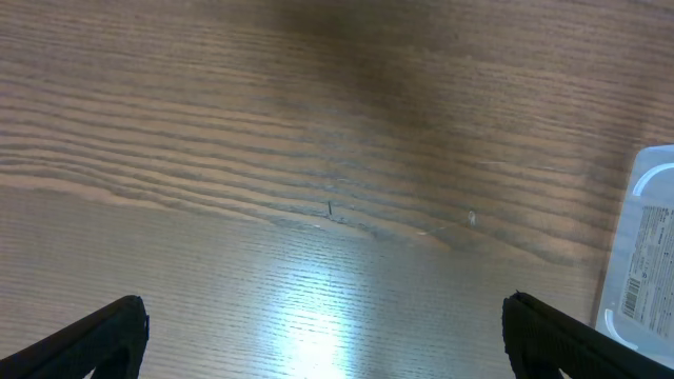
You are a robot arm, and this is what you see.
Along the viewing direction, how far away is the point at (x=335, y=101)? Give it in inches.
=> Approx. 10.1 in
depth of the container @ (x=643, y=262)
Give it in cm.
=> Approx. 23.0 cm
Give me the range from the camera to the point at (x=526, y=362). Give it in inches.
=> Approx. 3.3 in
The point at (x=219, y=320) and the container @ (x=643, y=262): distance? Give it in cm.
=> Approx. 31.1 cm
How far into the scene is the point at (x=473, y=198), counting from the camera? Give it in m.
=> Approx. 0.261 m
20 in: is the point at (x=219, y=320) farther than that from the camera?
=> No
